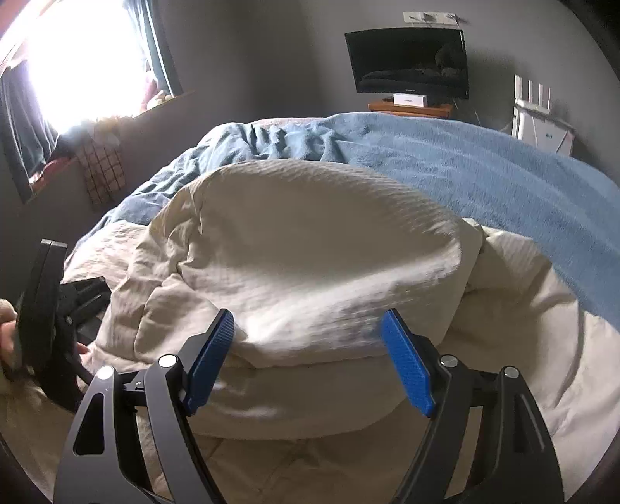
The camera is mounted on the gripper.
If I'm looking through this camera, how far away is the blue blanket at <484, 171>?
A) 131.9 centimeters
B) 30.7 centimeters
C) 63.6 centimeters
B) 30.7 centimeters
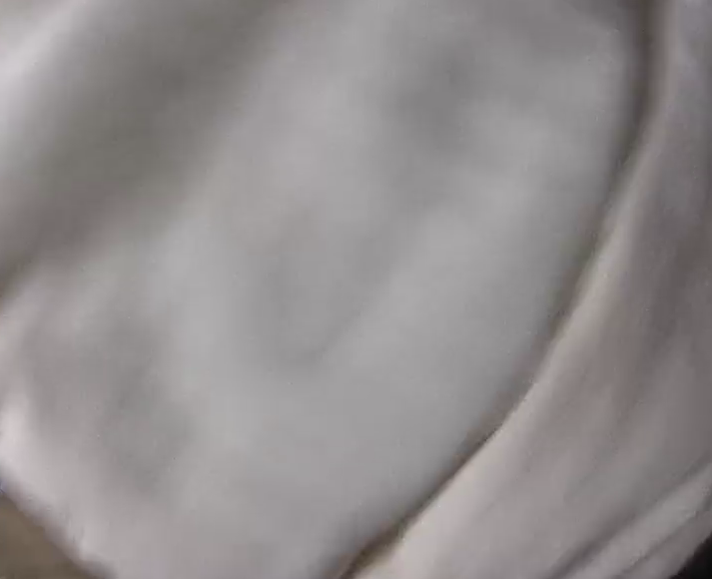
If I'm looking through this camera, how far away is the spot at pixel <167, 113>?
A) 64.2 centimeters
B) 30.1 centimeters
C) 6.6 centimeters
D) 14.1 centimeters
C) 6.6 centimeters
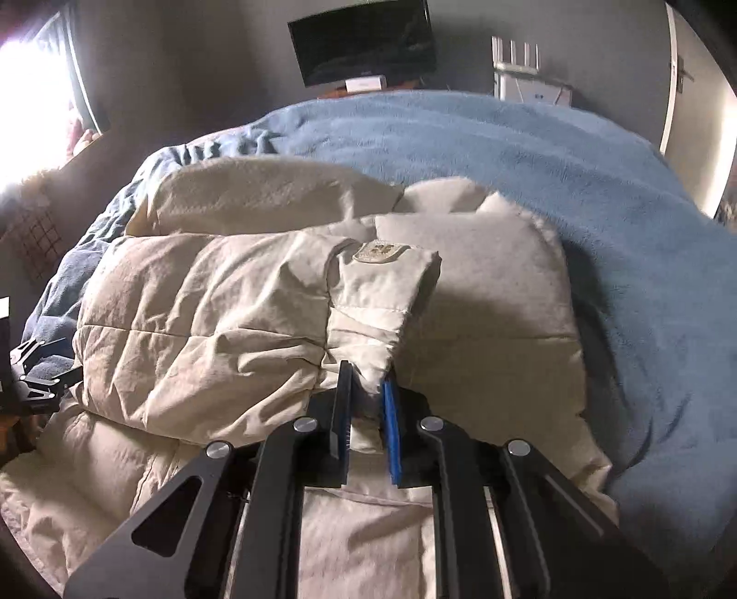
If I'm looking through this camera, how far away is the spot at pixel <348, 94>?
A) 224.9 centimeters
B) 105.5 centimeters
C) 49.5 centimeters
B) 105.5 centimeters
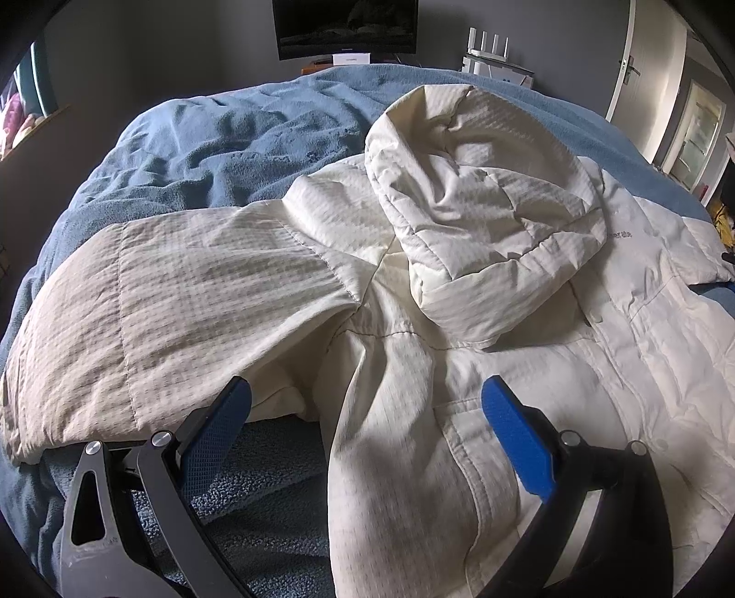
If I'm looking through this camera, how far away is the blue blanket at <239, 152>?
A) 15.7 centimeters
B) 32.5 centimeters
B) 32.5 centimeters
